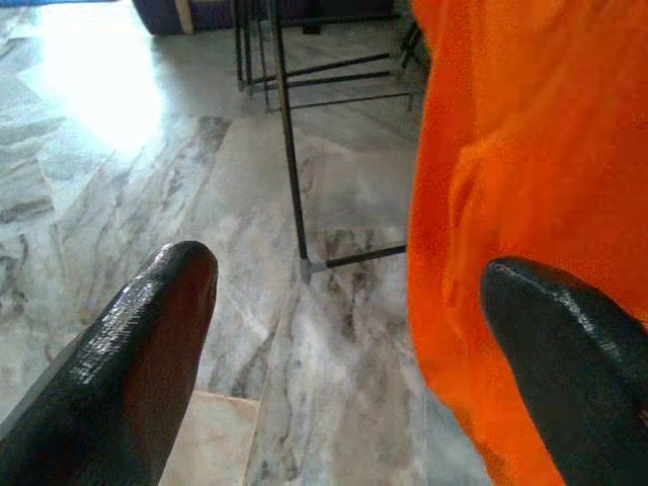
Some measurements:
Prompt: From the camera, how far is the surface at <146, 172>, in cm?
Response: It's roughly 109.0 centimetres from the lens.

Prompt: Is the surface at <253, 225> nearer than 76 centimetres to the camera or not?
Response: no

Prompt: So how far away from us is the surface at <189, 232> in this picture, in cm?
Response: Approximately 96.7 centimetres.

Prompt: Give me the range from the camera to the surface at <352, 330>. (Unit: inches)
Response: About 32.3 inches from the camera.

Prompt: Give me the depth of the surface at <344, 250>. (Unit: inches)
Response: The camera is 37.0 inches from the surface at <344, 250>.

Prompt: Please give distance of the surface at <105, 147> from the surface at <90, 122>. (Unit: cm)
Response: Close to 14.4 centimetres.

